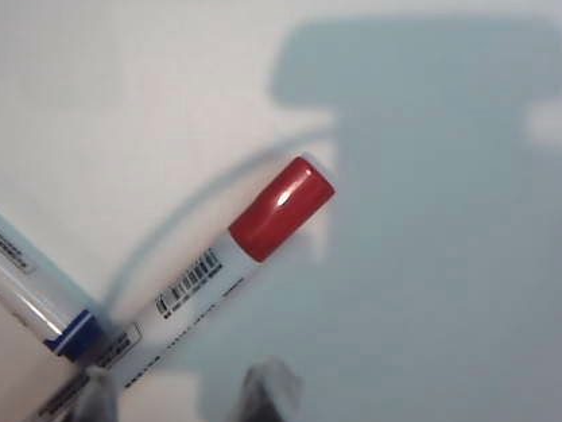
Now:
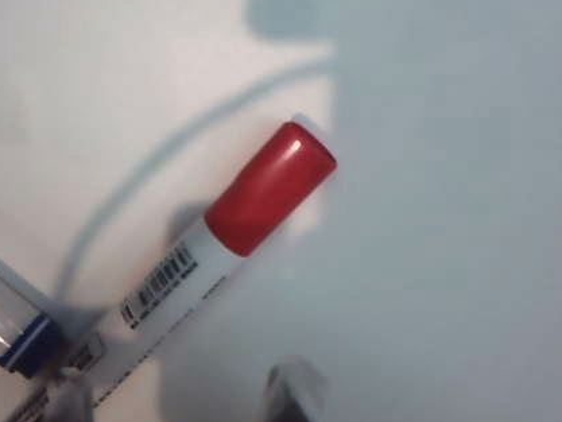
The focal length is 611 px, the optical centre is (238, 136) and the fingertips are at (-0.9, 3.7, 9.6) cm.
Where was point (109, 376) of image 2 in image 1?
[142, 361]
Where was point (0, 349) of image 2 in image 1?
[52, 335]
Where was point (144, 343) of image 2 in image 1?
[174, 331]
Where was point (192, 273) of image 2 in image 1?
[217, 273]
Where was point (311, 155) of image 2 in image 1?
[315, 184]
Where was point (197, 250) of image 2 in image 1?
[222, 254]
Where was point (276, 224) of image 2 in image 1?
[287, 236]
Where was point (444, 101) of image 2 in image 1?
[418, 154]
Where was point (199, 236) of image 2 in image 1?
[225, 243]
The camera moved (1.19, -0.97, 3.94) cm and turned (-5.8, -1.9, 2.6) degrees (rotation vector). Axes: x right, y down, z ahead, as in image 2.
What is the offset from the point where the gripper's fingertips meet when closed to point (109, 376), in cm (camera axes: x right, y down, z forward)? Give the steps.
In image 1: (142, 361)
Lens distortion: small
With the camera's turn undone = (142, 361) rotated by (5.8, 1.9, -2.6) degrees = (174, 296)
Shift in y = 296 - 376 = -80 px
Pixels from centre = 296 - 136 = 160 px
Depth = (focal length * move down - pixels from centre * move ahead) / shift = (611 * (-0.97) - 160 * 3.94) / (-80) = (-592.67 - 630.4) / (-80) = -1223.07 / (-80) = 15.3 cm
Right of the camera = (x - centre x) * depth / focal length = (109 - 238) * 15.3 / 611 = -3.2 cm
Down from the camera = (y - centre y) * depth / focal length = (376 - 136) * 15.3 / 611 = 6.0 cm
From the fingertips = (right, down, depth) - fingertips = (-3.2, 6.0, 15.3) - (-0.9, 3.7, 9.6) = (-2.3, 2.3, 5.7) cm
Between the fingers? no
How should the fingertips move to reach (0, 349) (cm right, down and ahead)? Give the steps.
In image 1: (52, 335)
Lens distortion: small
With the camera's turn undone = (52, 335) rotated by (5.8, 1.9, -2.6) degrees = (86, 274)
Shift in x = 86 - 0 = 86 px
Pixels from centre = 86 - 238 = -152 px
Depth = (focal length * move right - pixels from centre * move ahead) / shift = (611 * 1.19 - (-152) * 3.94) / 86 = (727.09 - (-598.88)) / 86 = 1325.97 / 86 = 15.4 cm
Right of the camera = (x - centre x) * depth / focal length = (0 - 238) * 15.4 / 611 = -6.0 cm
Down from the camera = (y - centre y) * depth / focal length = (349 - 136) * 15.4 / 611 = 5.4 cm
From the fingertips = (right, down, depth) - fingertips = (-6.0, 5.4, 15.4) - (-0.9, 3.7, 9.6) = (-5.1, 1.7, 5.8) cm
Between the fingers? no
